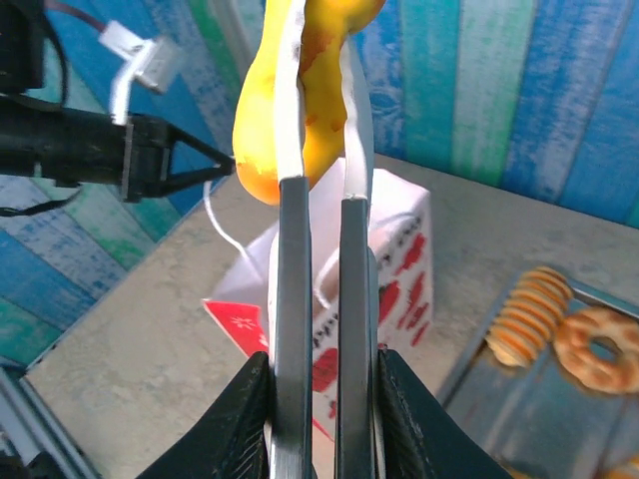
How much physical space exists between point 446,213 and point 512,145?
0.148 metres

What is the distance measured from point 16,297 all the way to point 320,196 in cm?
59.4

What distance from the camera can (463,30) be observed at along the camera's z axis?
54.4cm

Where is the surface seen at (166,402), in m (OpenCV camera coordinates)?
(-0.226, 0.244, 0.573)

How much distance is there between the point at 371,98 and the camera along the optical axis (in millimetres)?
736

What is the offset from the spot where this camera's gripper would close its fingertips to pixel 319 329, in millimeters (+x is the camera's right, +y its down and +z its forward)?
(-1, 42, 220)

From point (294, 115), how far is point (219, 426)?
3.01 inches

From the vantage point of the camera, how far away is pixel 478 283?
57.9cm

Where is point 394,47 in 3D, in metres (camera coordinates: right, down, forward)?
(0.122, -0.308, 0.630)

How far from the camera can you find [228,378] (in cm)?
57.4

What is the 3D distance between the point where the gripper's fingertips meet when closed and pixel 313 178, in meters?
0.085

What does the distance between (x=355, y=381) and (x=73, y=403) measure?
69.5 cm

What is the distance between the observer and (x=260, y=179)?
15.1 centimetres

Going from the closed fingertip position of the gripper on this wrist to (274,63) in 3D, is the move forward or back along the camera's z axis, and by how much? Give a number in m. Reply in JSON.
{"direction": "forward", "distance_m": 0.049}

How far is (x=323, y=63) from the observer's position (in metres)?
0.135

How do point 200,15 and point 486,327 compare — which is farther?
point 200,15

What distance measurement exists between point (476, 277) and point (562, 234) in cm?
15.4

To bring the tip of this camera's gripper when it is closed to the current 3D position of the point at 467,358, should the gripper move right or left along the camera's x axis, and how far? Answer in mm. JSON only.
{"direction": "right", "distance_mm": 194}

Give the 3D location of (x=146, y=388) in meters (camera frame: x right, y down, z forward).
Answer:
(-0.265, 0.232, 0.594)

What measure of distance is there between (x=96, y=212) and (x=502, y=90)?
28.27 inches

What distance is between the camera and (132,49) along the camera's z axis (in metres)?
0.300

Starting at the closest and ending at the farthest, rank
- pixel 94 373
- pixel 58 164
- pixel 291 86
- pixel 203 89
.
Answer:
pixel 291 86, pixel 58 164, pixel 94 373, pixel 203 89

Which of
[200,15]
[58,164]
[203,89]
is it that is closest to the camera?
[58,164]

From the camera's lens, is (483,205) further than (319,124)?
Yes

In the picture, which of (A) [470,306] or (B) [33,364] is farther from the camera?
(B) [33,364]

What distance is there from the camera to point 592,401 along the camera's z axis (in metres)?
0.454

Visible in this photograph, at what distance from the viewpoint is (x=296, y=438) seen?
0.077 metres
